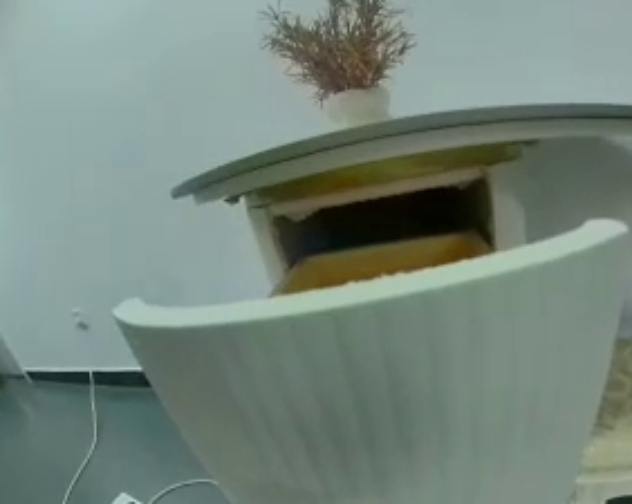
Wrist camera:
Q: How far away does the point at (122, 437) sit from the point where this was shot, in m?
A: 1.118 m
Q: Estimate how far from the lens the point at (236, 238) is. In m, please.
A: 1.068 m
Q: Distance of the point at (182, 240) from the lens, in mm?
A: 1142 mm
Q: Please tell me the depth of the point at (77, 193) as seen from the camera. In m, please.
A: 1.251 m
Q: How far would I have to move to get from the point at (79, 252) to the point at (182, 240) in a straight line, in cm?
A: 61.9 cm
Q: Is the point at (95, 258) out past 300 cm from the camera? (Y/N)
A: N
